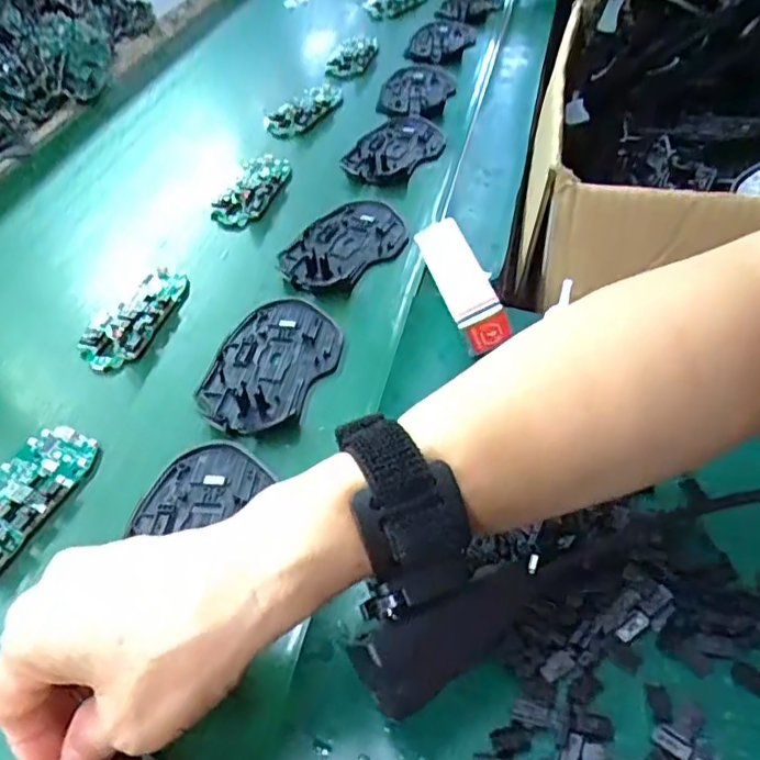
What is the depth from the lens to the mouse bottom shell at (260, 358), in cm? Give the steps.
Edge pixels: (314, 305), (219, 430)
True size parallel to the image plane ≈ 9.6 cm
Apparent size = √((314 - 219)² + (430 - 305)²) = 157 px
Focal length ≈ 660 px
Depth = focal length × true size / apparent size = 660 × 9.6 / 157 = 40.4 cm
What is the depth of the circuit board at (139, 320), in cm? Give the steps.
Edge pixels: (84, 360), (188, 280)
True size parallel to the image plane ≈ 8.9 cm
Apparent size = √((188 - 84)² + (360 - 280)²) = 131 px
Depth = focal length × true size / apparent size = 660 × 8.9 / 131 = 44.8 cm
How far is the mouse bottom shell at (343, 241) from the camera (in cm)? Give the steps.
Edge pixels: (291, 285), (394, 211)
True size parallel to the image plane ≈ 9.5 cm
Apparent size = √((394 - 291)² + (285 - 211)²) = 127 px
Depth = focal length × true size / apparent size = 660 × 9.5 / 127 = 49.4 cm
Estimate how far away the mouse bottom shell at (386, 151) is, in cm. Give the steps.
Edge pixels: (354, 180), (433, 122)
True size parallel to the image plane ≈ 8.8 cm
Apparent size = √((433 - 354)² + (180 - 122)²) = 98 px
Depth = focal length × true size / apparent size = 660 × 8.8 / 98 = 59.3 cm
